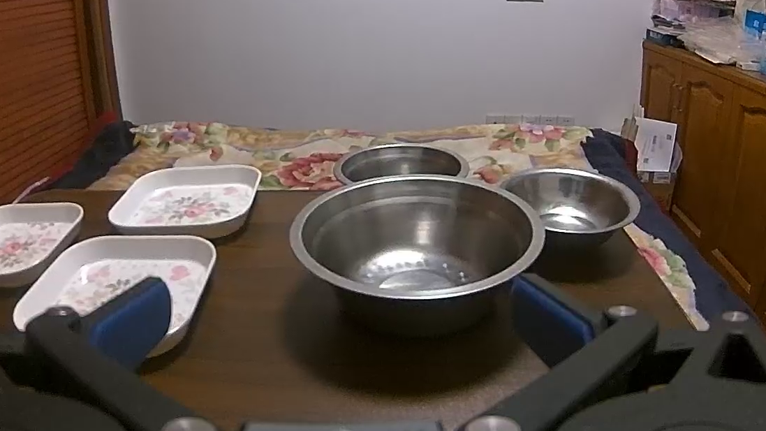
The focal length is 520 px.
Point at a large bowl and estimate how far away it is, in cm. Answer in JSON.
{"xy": [415, 250], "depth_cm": 40.8}
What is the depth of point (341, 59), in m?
2.256
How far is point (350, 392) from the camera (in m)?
0.275
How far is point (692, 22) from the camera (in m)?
1.685
